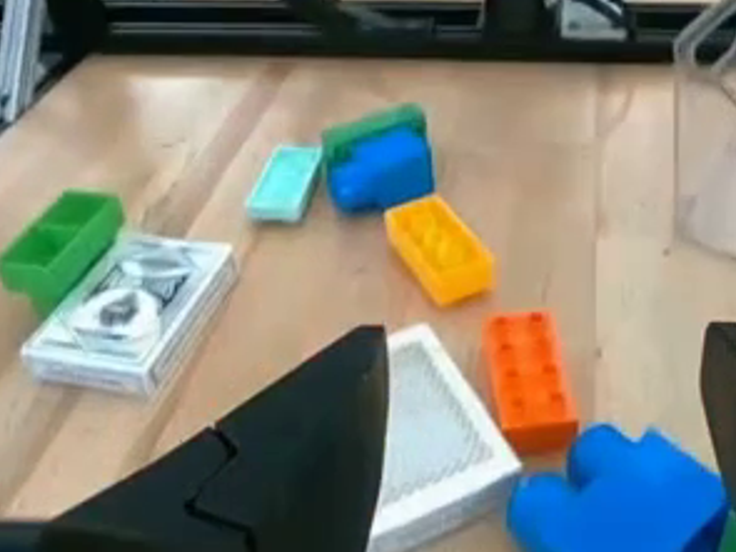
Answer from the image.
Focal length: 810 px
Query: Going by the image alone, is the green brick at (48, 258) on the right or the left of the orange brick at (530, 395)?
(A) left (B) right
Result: A
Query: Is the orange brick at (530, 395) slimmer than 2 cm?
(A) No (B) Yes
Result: A
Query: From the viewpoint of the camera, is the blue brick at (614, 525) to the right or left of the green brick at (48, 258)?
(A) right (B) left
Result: A
